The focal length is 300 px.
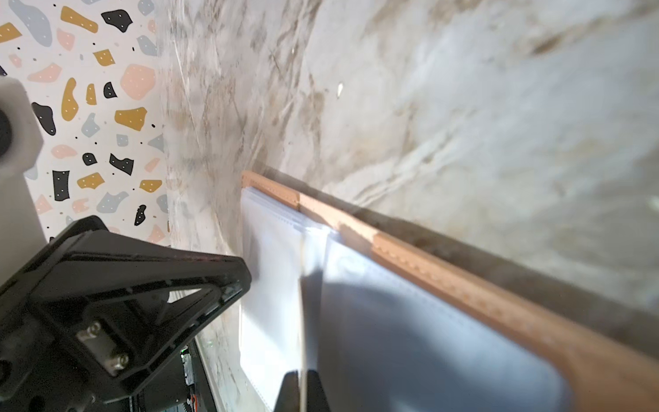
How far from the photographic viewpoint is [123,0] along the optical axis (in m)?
0.49

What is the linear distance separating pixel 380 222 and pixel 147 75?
0.61 metres

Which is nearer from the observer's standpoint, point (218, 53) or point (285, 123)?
point (285, 123)

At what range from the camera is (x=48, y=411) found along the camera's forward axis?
0.343ft

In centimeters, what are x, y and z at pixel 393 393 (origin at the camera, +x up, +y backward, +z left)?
(-4.5, -7.7, -1.6)

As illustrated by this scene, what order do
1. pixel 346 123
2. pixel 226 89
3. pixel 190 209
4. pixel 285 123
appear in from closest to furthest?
pixel 346 123
pixel 285 123
pixel 226 89
pixel 190 209

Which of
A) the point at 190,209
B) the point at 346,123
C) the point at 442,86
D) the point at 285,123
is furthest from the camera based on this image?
the point at 190,209

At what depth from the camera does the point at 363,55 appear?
8.9 centimetres

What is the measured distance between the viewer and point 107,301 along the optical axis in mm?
112

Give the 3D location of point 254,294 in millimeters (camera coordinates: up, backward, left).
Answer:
(-43, -150, 39)

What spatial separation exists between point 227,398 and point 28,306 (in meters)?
0.20

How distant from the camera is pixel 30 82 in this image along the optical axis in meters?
0.45

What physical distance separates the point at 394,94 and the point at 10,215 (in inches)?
6.33

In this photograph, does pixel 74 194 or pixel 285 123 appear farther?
pixel 74 194

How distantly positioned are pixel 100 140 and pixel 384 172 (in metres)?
0.62

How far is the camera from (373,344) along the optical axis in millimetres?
83

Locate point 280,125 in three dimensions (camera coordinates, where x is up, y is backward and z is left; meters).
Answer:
(0.034, -0.134, 0.023)

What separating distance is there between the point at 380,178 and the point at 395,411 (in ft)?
0.19

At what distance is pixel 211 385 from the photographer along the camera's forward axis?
32.1 cm

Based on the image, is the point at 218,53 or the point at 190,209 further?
the point at 190,209

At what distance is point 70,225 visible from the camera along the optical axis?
152mm

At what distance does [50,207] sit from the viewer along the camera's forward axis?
1.625 feet
